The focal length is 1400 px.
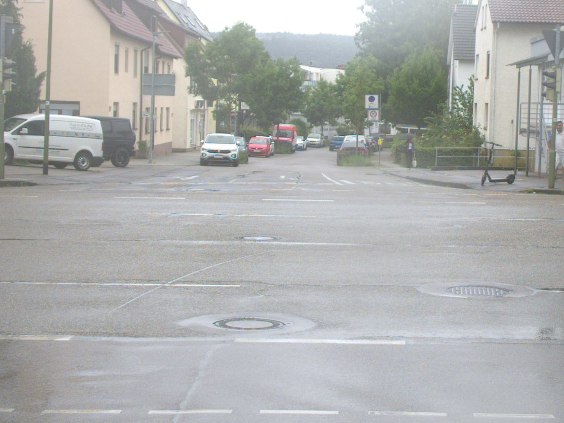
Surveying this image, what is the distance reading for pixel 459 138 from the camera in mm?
77716

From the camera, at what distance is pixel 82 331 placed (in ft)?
43.1

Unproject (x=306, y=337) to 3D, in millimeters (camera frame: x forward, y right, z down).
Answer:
(12954, 229, 1153)

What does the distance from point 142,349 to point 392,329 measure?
8.40 feet

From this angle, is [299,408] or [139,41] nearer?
[299,408]

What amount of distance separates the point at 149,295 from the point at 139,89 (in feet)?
188

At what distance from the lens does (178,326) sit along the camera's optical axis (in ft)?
43.7

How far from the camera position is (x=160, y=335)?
1281 cm

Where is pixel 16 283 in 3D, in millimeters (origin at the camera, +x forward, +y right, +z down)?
(16204, -3056, 821)

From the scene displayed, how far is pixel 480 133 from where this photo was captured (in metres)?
75.3

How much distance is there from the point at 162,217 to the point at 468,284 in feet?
30.0

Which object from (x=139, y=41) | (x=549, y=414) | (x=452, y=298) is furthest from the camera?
(x=139, y=41)

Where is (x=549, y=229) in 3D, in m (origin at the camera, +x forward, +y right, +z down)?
(22.94, 4.41, 0.30)

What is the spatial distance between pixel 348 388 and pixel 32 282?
6948 mm

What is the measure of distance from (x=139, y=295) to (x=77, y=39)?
5204 cm

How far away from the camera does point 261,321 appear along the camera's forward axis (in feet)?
45.5

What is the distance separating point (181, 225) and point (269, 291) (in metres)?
7.18

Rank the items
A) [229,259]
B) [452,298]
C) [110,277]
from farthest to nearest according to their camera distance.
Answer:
[229,259]
[110,277]
[452,298]

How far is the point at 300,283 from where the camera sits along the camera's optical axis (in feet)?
53.7

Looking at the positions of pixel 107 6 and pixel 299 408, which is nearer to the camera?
pixel 299 408

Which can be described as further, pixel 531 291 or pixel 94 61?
pixel 94 61

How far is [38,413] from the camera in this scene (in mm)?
9268

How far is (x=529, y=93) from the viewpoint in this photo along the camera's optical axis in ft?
242
